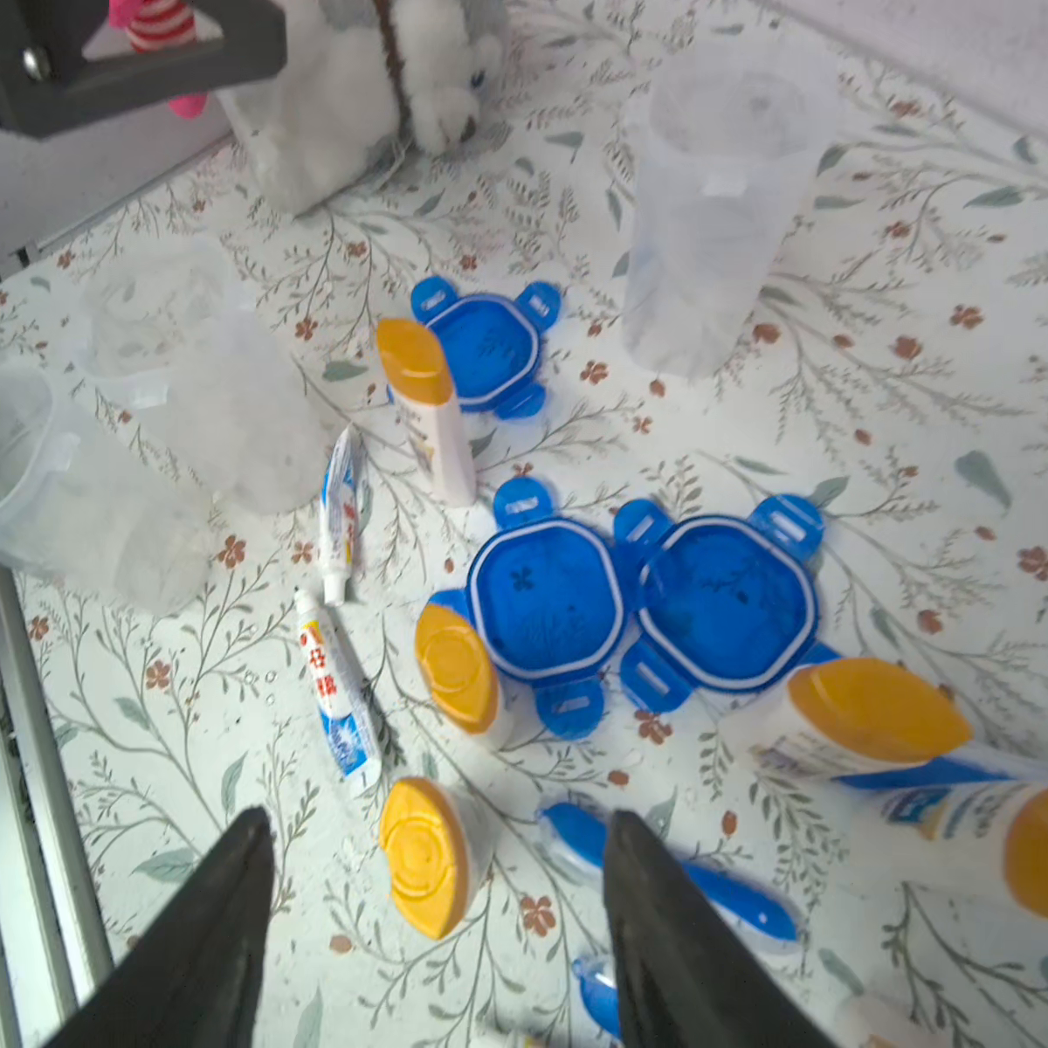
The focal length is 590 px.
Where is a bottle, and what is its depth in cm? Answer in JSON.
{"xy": [412, 355], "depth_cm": 25.2}
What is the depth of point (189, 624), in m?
0.352
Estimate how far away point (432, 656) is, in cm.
19.9
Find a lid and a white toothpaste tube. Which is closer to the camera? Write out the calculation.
Lid: at (424, 842), depth ≈ 17.6 cm
White toothpaste tube: at (336, 682), depth ≈ 30.6 cm
Compare the depths: 17.6 < 30.6
Answer: lid
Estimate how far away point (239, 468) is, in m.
0.316
